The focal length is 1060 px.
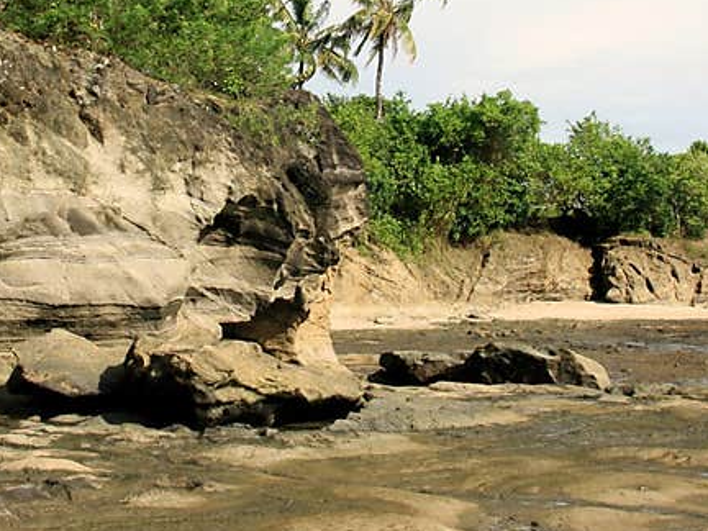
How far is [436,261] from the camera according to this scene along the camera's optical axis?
113 feet

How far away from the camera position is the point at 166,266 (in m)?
11.3

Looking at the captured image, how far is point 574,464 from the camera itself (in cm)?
858

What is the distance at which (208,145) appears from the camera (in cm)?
1218

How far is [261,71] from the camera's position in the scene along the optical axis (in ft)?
46.9

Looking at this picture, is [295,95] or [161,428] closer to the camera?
[161,428]

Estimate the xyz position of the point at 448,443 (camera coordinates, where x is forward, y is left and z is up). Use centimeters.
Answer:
(935, -79, -151)

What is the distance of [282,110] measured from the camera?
14.4 meters

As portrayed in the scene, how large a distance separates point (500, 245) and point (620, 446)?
2648 cm

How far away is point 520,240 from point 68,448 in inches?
1173

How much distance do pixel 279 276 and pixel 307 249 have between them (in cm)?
72

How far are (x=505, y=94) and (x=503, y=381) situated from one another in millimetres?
23777

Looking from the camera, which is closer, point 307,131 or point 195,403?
point 195,403

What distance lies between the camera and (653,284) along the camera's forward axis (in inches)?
1491

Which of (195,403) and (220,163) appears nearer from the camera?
(195,403)

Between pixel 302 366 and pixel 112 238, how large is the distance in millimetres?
2416

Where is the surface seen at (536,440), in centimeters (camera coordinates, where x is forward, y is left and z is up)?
(975, -160, -153)

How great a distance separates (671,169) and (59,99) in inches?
1244

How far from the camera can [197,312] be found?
12.0 m

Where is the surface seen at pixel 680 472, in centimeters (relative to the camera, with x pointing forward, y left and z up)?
(849, -246, -156)

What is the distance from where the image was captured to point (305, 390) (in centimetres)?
967

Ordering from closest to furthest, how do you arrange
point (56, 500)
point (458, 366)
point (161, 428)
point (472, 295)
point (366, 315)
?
point (56, 500) < point (161, 428) < point (458, 366) < point (366, 315) < point (472, 295)

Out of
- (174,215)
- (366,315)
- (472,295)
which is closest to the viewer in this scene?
(174,215)
